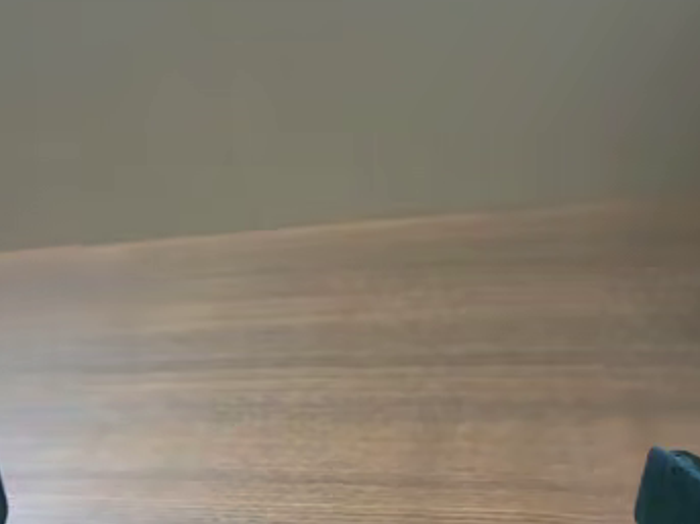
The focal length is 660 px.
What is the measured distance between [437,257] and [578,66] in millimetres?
193

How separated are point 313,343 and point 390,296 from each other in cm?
7.6

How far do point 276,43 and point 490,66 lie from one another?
0.181 m

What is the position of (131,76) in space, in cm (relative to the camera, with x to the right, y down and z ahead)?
(-19.8, -16.8, 58.9)

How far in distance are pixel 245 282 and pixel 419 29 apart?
25.5 centimetres

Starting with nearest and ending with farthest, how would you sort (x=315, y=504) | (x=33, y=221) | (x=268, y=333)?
1. (x=315, y=504)
2. (x=268, y=333)
3. (x=33, y=221)

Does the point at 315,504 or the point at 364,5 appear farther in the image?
the point at 364,5

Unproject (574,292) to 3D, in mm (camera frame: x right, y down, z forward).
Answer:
(159, 21, 472)

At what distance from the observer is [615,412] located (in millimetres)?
363

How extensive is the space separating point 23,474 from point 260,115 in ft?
1.133

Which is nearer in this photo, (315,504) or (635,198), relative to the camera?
(315,504)

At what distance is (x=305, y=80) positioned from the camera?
57.0 centimetres

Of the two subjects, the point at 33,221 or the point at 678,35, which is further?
the point at 33,221

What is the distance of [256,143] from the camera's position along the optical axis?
23.89 inches

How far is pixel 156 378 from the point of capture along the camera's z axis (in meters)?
0.460

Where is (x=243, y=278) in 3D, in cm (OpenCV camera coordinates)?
(-9.2, 1.4, 57.5)

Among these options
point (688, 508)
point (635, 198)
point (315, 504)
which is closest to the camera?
point (688, 508)

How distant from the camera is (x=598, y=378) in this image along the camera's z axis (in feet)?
1.274

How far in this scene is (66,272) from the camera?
645 mm

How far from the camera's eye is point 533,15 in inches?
20.34

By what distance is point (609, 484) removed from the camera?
0.322m

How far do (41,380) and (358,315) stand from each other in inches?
9.29

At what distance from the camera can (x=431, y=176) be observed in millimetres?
601
